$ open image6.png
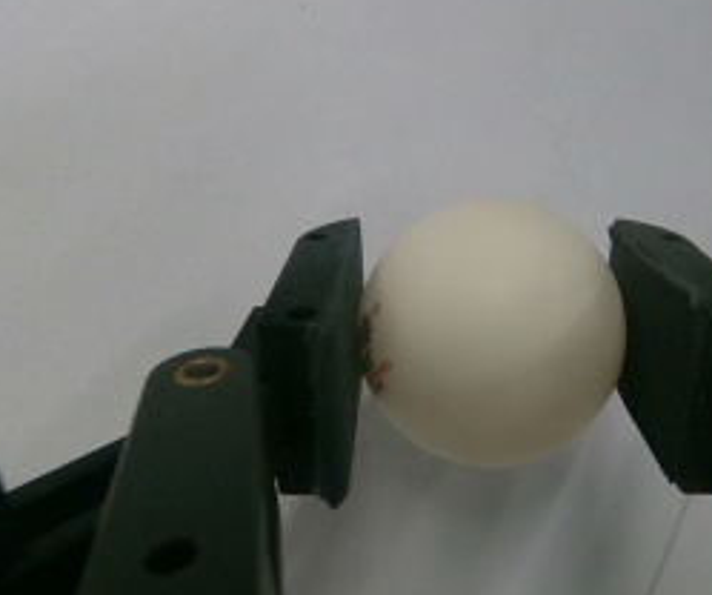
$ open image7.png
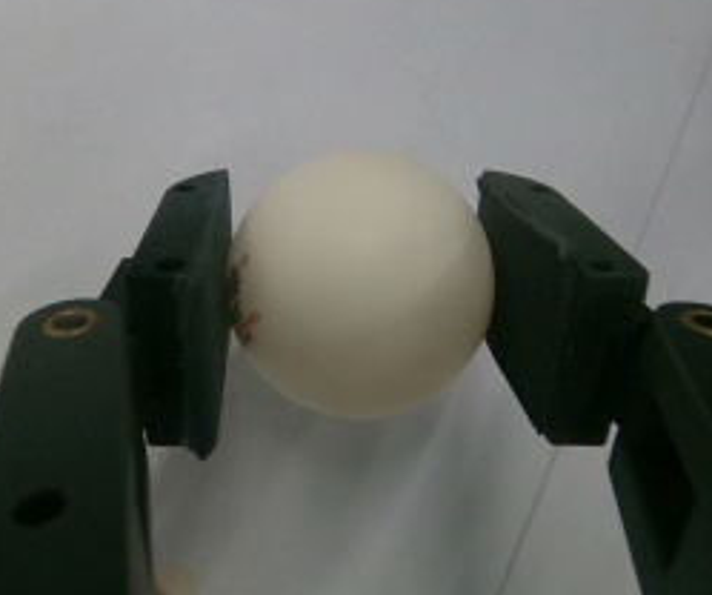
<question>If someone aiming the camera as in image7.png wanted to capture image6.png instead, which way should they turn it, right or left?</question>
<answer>left</answer>
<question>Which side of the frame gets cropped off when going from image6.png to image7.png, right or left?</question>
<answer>left</answer>
